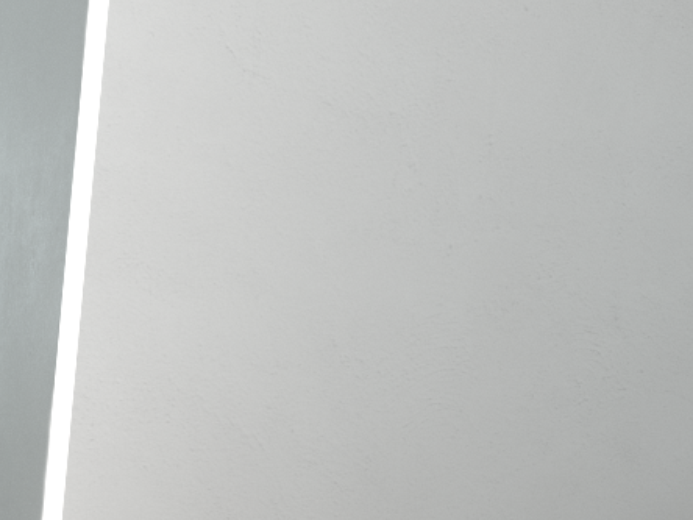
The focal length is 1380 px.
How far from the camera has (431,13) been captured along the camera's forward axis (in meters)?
3.42

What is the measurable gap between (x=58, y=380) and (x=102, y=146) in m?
0.54

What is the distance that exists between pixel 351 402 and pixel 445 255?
44 cm

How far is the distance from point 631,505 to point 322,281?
1.10m

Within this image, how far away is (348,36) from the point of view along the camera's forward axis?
3.33 m

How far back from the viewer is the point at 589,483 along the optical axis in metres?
3.63

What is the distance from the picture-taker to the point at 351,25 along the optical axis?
334 cm

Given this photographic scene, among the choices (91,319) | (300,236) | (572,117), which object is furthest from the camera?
(572,117)

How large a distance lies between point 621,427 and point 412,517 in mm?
662

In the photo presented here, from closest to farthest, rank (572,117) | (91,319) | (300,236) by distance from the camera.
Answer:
(91,319) < (300,236) < (572,117)

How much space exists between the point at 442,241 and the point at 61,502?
109 cm

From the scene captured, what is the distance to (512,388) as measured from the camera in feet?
11.6

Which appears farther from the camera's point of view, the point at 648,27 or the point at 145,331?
the point at 648,27

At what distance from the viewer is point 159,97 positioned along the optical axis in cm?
315

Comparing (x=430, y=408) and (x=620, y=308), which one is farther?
(x=620, y=308)

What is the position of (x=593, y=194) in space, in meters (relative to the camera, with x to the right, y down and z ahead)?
(0.65, -0.17, 3.63)

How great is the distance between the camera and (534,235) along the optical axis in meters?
3.55

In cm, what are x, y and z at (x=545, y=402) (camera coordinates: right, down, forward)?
(52, 37, 357)

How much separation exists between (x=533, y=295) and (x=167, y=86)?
3.51ft

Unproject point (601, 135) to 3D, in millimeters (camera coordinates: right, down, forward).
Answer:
(675, -332, 3636)

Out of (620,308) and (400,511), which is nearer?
(400,511)

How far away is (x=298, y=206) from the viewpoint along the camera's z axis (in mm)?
3283

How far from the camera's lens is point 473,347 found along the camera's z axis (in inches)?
137
